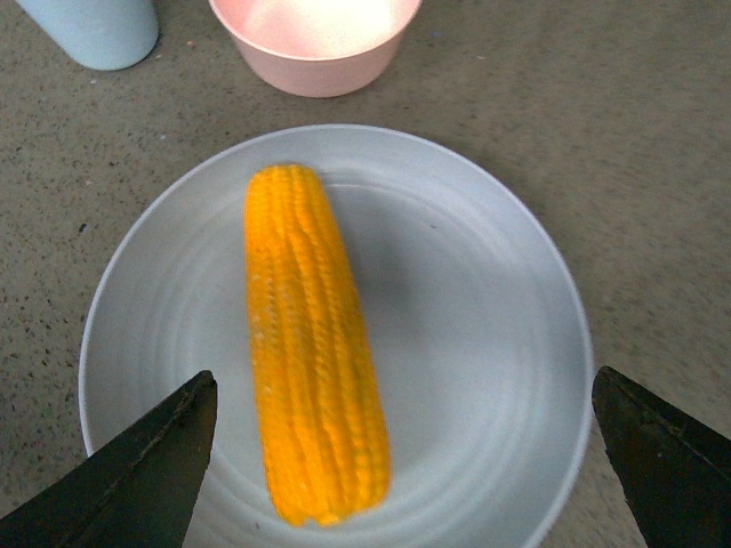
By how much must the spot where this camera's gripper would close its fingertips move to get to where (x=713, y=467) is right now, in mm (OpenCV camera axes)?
(46, 7, -30)

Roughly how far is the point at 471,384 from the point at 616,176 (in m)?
0.158

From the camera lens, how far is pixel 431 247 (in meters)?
0.239

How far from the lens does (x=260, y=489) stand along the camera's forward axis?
200mm

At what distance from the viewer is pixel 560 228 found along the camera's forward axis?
0.841 ft

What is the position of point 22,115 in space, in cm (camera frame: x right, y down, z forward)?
(-20.0, -9.5, 26.2)

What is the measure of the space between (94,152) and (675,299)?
1.100 ft

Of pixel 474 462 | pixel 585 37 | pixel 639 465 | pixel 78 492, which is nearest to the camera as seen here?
pixel 78 492

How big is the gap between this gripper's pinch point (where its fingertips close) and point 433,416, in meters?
0.123

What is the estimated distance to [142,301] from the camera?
0.690 feet

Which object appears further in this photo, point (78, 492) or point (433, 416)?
point (433, 416)

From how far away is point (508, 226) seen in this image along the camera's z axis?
22.7 cm

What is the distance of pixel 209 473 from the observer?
7.90 inches

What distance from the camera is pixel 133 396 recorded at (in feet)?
0.658

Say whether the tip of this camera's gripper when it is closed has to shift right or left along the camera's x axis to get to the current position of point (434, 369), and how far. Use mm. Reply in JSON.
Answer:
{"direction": "right", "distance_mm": 25}

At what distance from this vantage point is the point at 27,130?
25.9 centimetres

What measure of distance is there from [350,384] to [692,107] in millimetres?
289

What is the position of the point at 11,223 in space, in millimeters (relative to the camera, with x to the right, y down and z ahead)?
(-189, -30, 240)

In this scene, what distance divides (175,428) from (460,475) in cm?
15.9

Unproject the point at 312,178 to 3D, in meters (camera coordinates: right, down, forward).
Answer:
(-0.026, -0.048, 0.217)

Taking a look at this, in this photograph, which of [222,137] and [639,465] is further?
[222,137]

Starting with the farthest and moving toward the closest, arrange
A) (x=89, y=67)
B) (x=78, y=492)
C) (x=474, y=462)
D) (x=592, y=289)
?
(x=89, y=67), (x=592, y=289), (x=474, y=462), (x=78, y=492)

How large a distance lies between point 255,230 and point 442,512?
5.90 inches

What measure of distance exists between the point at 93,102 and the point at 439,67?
21.2 cm

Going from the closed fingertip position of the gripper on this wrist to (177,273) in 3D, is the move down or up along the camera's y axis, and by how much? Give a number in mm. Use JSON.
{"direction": "up", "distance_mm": 25}

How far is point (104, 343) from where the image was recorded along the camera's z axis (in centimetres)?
19.8

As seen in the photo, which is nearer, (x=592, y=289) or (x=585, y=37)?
(x=592, y=289)
